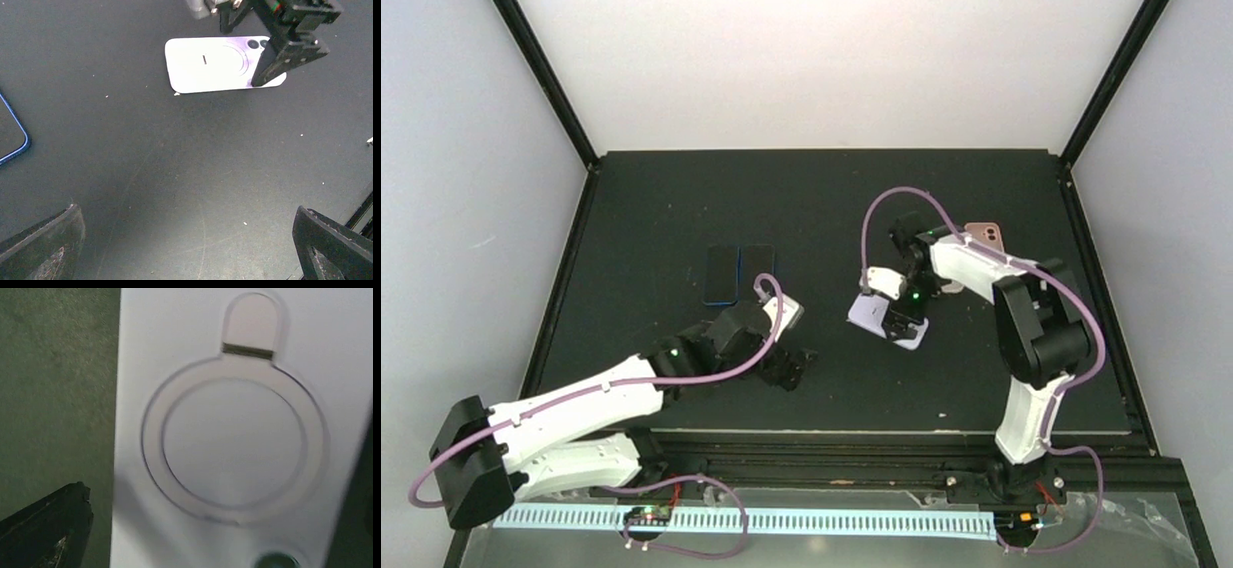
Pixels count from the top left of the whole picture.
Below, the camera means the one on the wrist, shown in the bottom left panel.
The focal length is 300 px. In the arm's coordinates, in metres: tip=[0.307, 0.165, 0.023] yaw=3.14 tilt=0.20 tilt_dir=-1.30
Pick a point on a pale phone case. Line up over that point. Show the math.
Pale phone case: at (260, 362)
Where the gripper would land: (228, 483)
Gap right in the picture ~ 0.010 m
Gap up in the picture ~ 0.042 m
Picture right, in the arm's axes = (cos(yaw), sin(yaw)) = (cos(3.14), sin(3.14)) = (-1.000, 0.002)
Picture up, in the arm's axes = (-sin(yaw), cos(yaw)) = (-0.002, -1.000)
Move = gap right * picture right + gap up * picture up = 0.010 * (-1.000, 0.002) + 0.042 * (-0.002, -1.000) = (-0.010, -0.042) m
New position = tip + move = (0.307, 0.165) + (-0.010, -0.042) = (0.297, 0.123) m
Length of the move = sqrt((-0.010)**2 + (-0.042)**2) = 0.043 m
Lined up before moving (within 0.02 m)? 0.043 >= 0.02, so no
